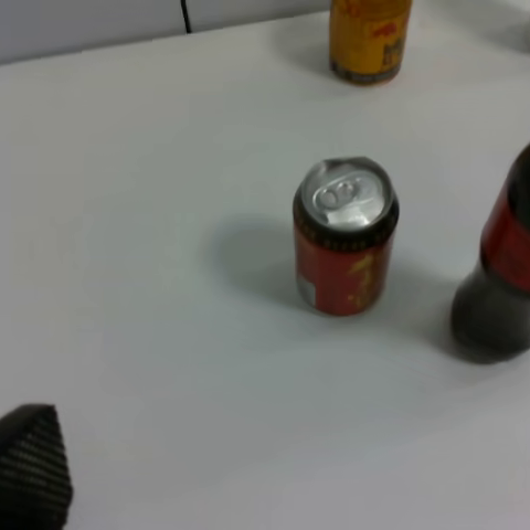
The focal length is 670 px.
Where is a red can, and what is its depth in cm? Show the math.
Location: (345, 237)
Endpoints: (295, 236), (392, 236)
Apparent size = 392 - 295 = 97 px
Actual size: about 5.7 cm
Depth = focal length * actual size / apparent size = 670 * 5.7 / 97 = 39.4 cm
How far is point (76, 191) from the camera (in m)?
0.531
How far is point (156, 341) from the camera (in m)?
0.461
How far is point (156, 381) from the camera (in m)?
0.446
